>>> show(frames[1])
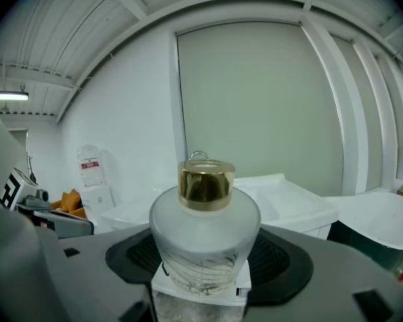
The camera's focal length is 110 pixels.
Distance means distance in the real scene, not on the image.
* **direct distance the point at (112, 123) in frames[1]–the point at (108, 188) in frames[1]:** 76 centimeters
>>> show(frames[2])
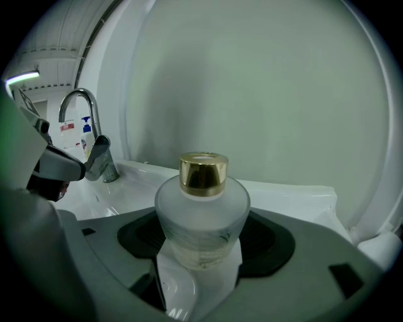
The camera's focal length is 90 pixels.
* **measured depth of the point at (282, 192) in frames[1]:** 48 centimeters
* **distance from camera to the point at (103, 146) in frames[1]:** 108 centimeters
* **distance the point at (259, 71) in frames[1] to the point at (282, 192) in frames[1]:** 102 centimeters
